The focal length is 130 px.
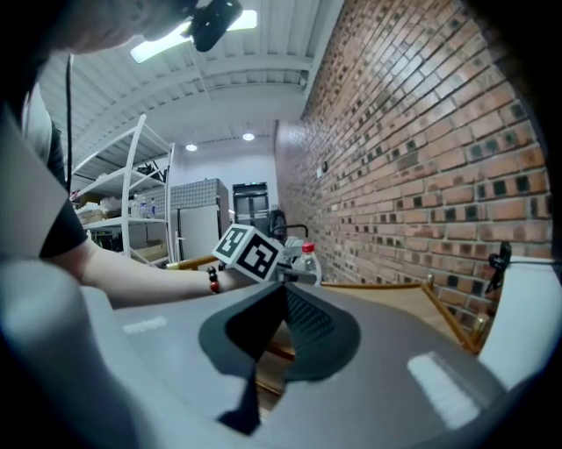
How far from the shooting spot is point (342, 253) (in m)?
1.075

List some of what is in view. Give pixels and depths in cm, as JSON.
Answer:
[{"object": "bottle", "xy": [307, 260], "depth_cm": 31.2}]

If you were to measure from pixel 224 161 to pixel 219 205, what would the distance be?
14.140 ft

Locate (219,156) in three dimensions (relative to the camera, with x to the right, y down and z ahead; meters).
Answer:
(-2.938, -2.929, 5.581)

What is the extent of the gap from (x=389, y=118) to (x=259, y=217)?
5.595 meters

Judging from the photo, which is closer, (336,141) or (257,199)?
(336,141)

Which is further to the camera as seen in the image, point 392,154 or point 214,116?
point 214,116

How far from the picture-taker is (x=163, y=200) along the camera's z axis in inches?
88.98

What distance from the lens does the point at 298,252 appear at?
1.922 m

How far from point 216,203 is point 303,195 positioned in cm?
155.0

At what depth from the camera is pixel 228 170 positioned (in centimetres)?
560.5

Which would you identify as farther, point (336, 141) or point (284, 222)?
point (284, 222)

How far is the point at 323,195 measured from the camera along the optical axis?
4.499 feet

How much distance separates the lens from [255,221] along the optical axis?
580.7cm

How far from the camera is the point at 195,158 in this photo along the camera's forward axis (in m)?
5.525

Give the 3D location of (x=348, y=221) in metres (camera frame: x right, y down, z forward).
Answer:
(0.514, 0.020, 0.965)

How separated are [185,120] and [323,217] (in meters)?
2.473

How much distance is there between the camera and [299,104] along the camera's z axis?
59.47 inches
